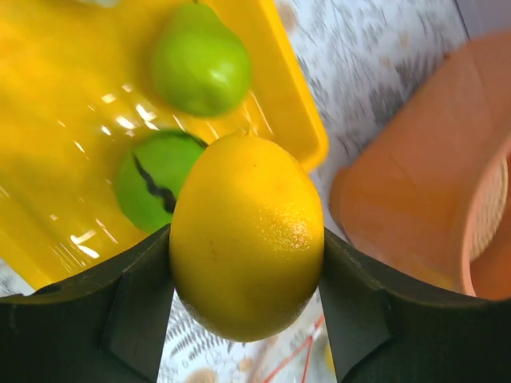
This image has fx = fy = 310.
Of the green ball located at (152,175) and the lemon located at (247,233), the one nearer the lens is the lemon.
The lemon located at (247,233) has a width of 0.06 m.
